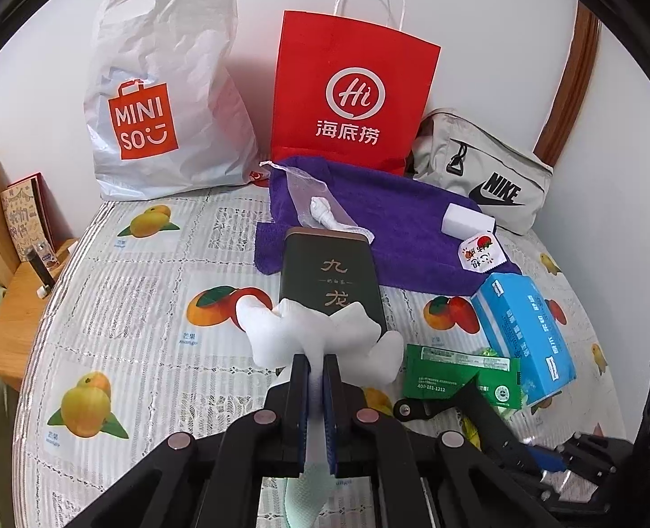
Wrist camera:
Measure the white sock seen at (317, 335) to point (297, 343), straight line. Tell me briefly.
The distance is about 1 cm.
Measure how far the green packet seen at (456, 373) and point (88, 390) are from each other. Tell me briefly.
Close to 34 cm.
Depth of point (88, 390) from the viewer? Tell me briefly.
It's roughly 15 cm from the lens.
